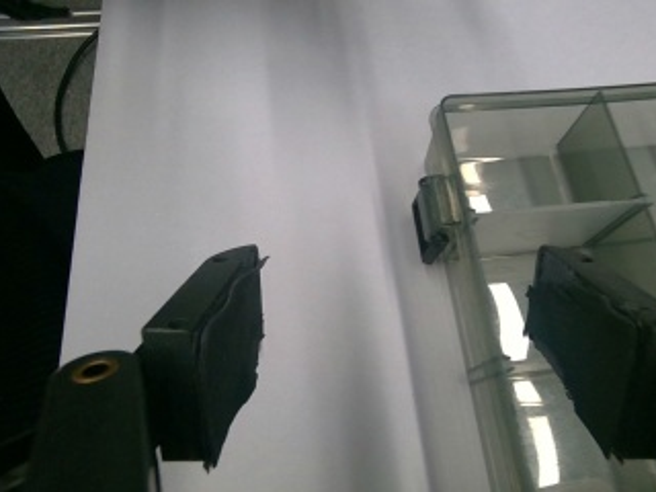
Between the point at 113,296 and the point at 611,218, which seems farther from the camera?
the point at 113,296

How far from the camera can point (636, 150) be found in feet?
0.639

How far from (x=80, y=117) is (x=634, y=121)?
1093mm

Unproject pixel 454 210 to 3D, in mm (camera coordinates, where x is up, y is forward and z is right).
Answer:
(12, 150, 43)

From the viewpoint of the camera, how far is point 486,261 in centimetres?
18.0

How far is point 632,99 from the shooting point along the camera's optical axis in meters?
0.165

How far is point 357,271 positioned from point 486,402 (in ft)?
0.228

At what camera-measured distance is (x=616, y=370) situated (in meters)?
0.068

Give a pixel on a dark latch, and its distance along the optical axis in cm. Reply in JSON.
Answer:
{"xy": [431, 220], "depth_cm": 15.8}

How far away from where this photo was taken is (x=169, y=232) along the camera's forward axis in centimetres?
18.9

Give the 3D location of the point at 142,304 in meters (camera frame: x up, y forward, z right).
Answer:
(-0.023, 0.177, -0.071)

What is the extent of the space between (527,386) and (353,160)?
118 mm

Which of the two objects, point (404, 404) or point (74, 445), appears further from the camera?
point (404, 404)

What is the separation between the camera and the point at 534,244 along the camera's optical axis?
0.570 ft

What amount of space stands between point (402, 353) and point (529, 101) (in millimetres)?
107

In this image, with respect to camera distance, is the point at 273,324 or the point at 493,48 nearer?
the point at 273,324

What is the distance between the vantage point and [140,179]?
0.650 ft

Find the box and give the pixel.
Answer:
[644, 193]

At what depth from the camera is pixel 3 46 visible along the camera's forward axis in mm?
1085
